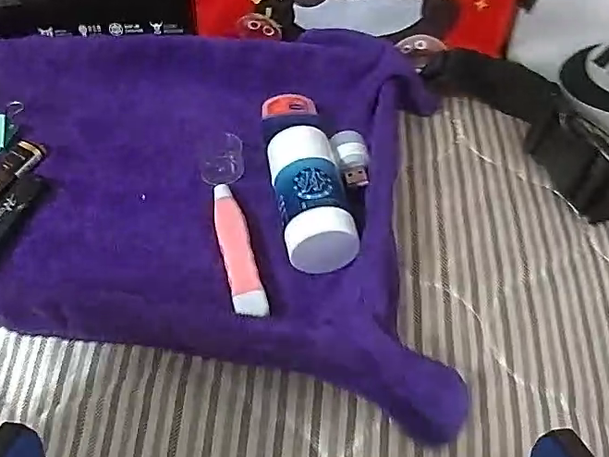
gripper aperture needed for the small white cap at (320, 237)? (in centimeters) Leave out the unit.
3
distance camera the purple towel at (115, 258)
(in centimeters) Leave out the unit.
30
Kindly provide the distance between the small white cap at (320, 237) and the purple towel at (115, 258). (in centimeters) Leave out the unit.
12
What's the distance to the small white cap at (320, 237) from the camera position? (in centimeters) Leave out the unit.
27
